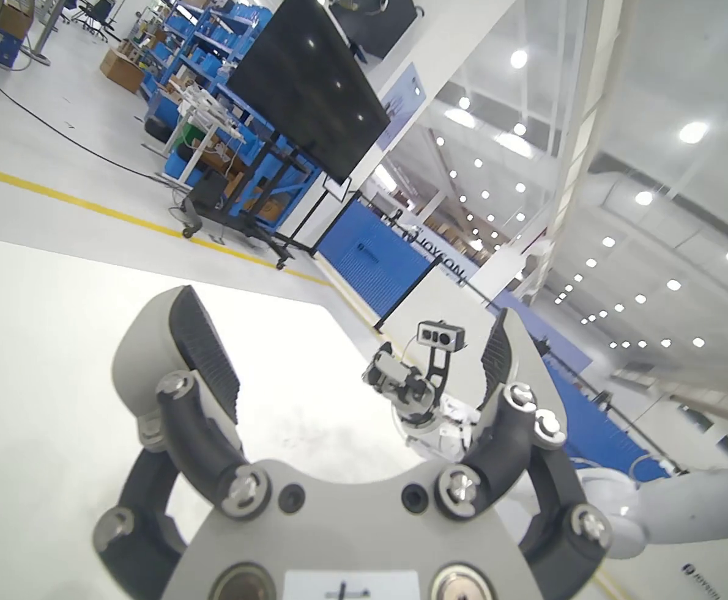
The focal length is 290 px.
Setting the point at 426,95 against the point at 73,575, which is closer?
the point at 73,575

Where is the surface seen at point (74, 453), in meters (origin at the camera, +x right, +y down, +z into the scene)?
(-0.261, 0.139, 0.241)

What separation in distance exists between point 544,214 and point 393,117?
3.824 meters

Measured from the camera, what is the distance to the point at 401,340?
3.572m

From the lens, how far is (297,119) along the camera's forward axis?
2281 mm

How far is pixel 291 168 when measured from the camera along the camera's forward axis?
3.109 m

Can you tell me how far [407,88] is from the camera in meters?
3.271

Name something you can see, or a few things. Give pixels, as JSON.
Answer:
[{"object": "white sticker", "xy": [350, 594]}]

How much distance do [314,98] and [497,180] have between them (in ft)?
16.028

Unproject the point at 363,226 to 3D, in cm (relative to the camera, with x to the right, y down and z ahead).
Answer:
(-0.3, -97.2, 389.3)

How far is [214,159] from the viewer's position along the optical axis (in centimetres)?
296.9

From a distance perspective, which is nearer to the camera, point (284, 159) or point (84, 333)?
point (84, 333)

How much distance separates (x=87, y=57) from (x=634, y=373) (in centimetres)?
1080.5

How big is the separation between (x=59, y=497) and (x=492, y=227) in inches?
290.58

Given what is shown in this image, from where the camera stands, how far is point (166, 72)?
4386 millimetres

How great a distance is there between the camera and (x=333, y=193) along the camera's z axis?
10.435 ft

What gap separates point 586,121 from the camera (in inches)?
168.35

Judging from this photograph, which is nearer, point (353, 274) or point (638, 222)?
point (353, 274)
